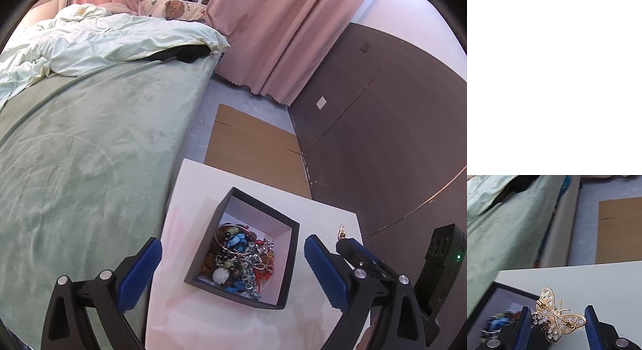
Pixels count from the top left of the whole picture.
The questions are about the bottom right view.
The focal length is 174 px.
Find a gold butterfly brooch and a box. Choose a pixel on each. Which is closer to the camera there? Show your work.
Gold butterfly brooch: at (558, 323), depth ≈ 12.0 cm
Box: at (472, 320), depth ≈ 22.1 cm
Comparison: 12.0 < 22.1
Closer to the camera: gold butterfly brooch
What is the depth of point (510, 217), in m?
0.53
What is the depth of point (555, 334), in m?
0.12
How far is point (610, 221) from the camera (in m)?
1.04
